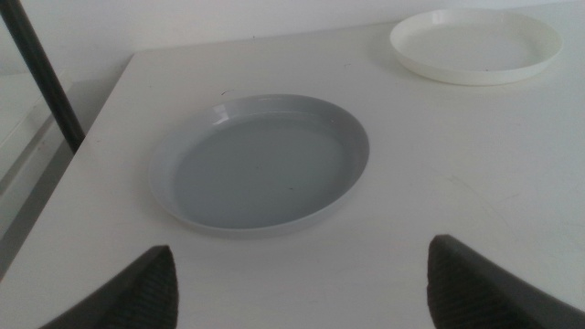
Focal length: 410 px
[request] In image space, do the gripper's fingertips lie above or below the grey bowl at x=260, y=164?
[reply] Below.
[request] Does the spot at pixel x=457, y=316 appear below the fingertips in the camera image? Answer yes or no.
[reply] Yes.
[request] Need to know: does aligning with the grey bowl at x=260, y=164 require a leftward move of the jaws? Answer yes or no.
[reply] Yes.
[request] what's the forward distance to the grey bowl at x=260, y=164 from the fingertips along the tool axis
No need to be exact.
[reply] 10 inches.
